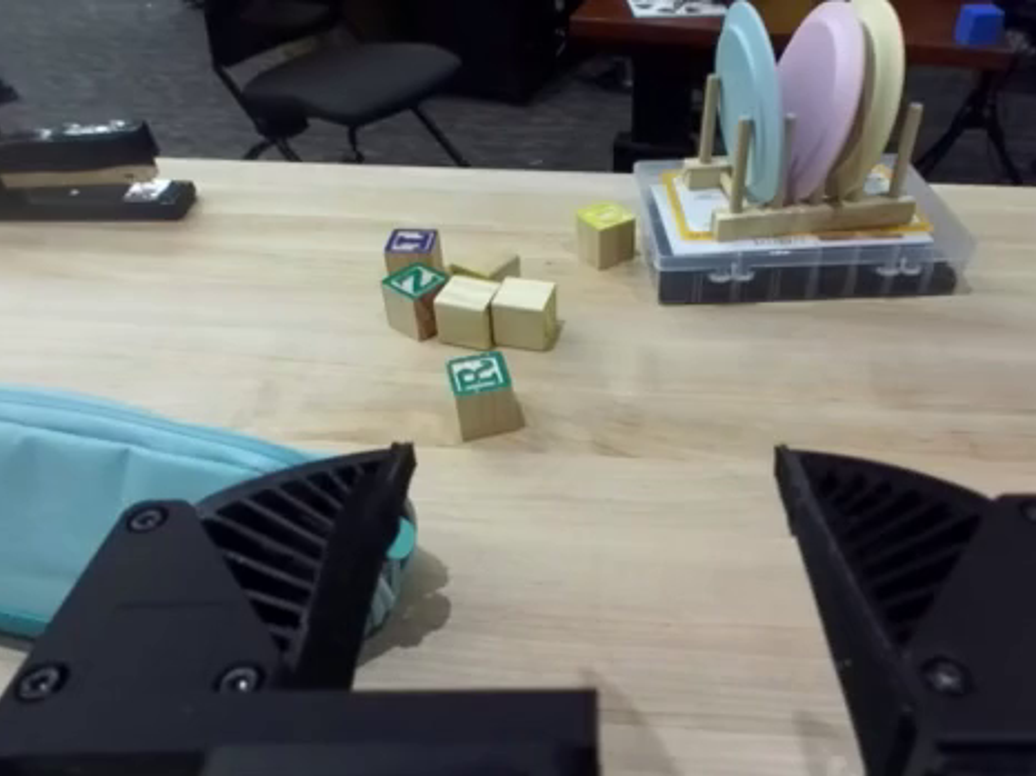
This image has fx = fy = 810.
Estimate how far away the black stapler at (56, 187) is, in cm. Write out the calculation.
Physical size ≈ 6.1 cm
Edges: (56, 130), (56, 219)
Size in pixels = 219 - 130 = 89 px
Depth = focal length · physical size / size in pixels = 810 · 6.1 / 89 = 55.5 cm
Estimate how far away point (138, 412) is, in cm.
29.8
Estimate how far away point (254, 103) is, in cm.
176.1
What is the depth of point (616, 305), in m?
0.503
